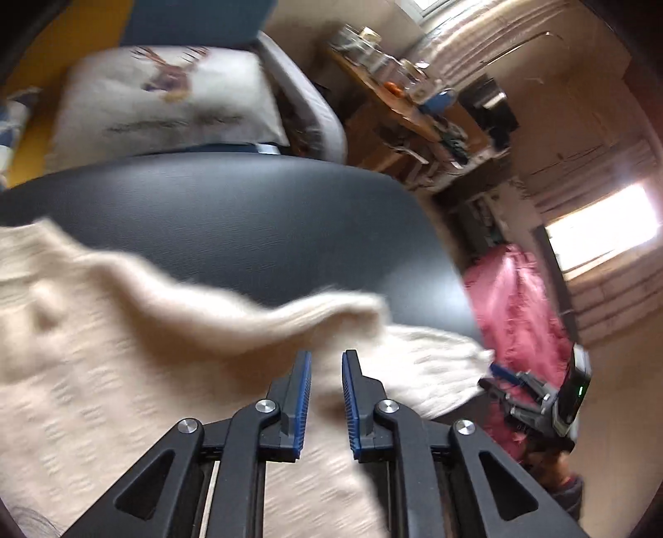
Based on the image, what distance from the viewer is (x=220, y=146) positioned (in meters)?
0.446

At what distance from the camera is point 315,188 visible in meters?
0.310

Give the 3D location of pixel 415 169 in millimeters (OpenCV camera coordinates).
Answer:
(540, -713, 1353)

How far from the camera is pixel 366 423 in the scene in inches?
2.94

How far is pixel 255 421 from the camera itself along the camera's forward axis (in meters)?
0.071

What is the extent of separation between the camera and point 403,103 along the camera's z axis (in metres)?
0.854

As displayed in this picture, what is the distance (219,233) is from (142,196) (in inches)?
3.23

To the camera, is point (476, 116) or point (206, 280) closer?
point (206, 280)

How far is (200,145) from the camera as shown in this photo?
413 mm

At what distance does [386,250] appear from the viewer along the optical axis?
0.355m

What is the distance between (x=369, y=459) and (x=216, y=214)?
22.0cm

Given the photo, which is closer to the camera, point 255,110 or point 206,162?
point 206,162

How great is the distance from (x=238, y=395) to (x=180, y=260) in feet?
0.369

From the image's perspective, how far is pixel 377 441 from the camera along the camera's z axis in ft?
0.225

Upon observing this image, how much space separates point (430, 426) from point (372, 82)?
1.047 m

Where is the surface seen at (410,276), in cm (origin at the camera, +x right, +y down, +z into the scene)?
(12.7, -1.8, 37.1)
